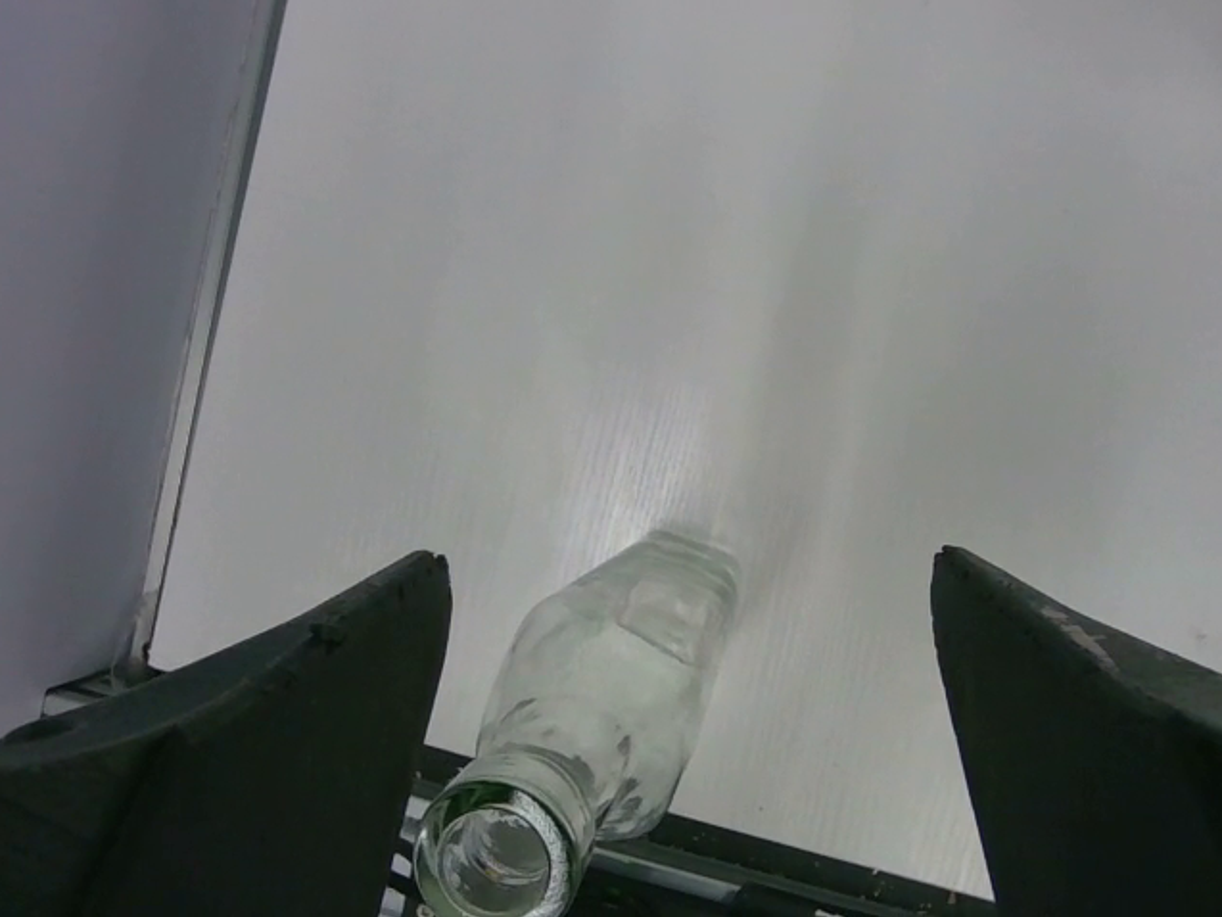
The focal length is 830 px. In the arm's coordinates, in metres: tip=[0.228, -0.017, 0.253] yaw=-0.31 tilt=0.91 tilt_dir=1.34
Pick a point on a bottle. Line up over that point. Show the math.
Bottle: pixel (551, 733)
Spot straight below the gripper: (747, 514)
Offset right in the image: about -0.028 m
Offset up in the image: about -0.034 m
Image right, in the arm's axes = (cos(yaw), sin(yaw)) = (cos(-0.31), sin(-0.31)) = (0.952, -0.305)
Image up, in the arm's axes = (-sin(yaw), cos(yaw)) = (0.305, 0.952)
Move = offset right * image right + offset up * image up = -0.028 * (0.952, -0.305) + (-0.034) * (0.305, 0.952) = (-0.037, -0.024) m
Goal = tip + move = (0.228, -0.017) + (-0.037, -0.024) = (0.191, -0.041) m
Distance to move = sqrt((-0.037)^2 + (-0.024)^2) = 0.044 m
Lined up before the move (within 0.02 m)? 0.044 >= 0.02, so no
